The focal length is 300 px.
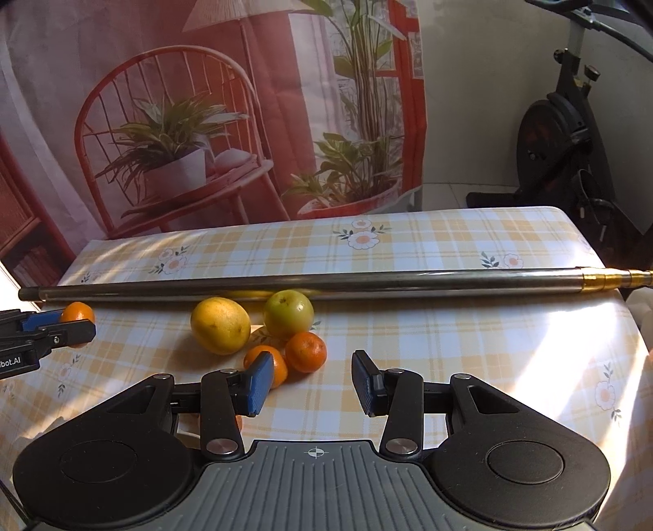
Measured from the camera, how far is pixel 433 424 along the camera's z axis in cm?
20.7

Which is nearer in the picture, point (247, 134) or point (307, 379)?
point (307, 379)

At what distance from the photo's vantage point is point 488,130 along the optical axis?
3.348 ft

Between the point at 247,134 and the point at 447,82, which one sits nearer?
the point at 247,134

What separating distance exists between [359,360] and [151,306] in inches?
12.95

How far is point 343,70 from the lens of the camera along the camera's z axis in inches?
23.51

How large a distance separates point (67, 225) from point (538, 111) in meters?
1.477

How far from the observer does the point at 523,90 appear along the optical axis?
2.752ft

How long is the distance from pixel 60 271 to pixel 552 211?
1010mm

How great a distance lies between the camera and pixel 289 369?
0.884 ft

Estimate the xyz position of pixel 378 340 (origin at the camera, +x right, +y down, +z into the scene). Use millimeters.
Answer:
(60, 50, 274)

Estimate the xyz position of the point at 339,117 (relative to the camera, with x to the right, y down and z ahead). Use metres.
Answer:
(0.069, -0.422, 0.682)

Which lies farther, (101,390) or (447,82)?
(447,82)

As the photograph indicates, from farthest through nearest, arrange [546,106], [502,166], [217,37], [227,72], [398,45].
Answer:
[502,166]
[546,106]
[398,45]
[227,72]
[217,37]

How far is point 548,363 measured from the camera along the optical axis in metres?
0.214

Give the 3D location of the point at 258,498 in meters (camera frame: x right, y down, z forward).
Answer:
(-0.009, 0.035, 0.041)

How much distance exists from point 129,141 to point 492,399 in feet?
2.234

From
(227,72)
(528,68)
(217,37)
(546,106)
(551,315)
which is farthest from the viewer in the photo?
(528,68)

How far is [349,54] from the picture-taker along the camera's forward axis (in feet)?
1.880

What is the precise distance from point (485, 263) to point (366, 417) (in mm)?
220

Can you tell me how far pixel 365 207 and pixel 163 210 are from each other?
1.852ft

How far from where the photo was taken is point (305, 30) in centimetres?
49.6

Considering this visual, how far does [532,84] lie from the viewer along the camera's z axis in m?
0.804
